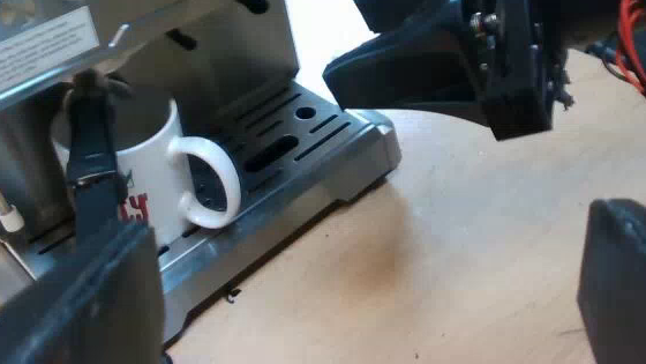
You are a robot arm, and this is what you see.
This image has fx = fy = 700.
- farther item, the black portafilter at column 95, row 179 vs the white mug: white mug
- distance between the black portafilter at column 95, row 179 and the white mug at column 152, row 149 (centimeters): 9.7
